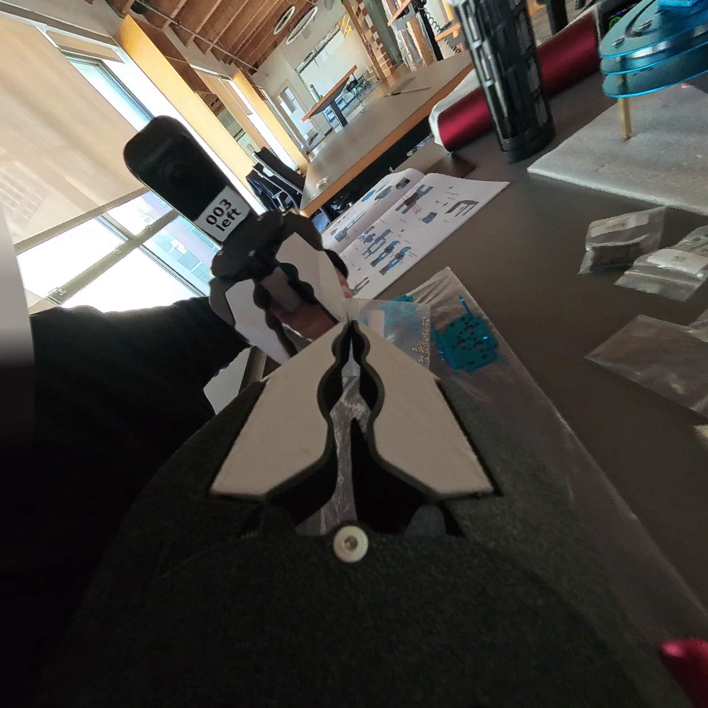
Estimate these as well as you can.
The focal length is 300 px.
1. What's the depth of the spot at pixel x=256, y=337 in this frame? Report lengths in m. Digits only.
0.181
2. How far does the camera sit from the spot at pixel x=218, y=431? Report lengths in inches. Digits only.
3.1
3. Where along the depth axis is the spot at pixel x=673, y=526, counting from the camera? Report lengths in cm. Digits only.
11.8
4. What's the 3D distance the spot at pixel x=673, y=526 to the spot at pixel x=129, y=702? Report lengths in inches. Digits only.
7.0
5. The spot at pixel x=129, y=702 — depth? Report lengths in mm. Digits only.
37
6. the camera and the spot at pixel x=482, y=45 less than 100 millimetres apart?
No.
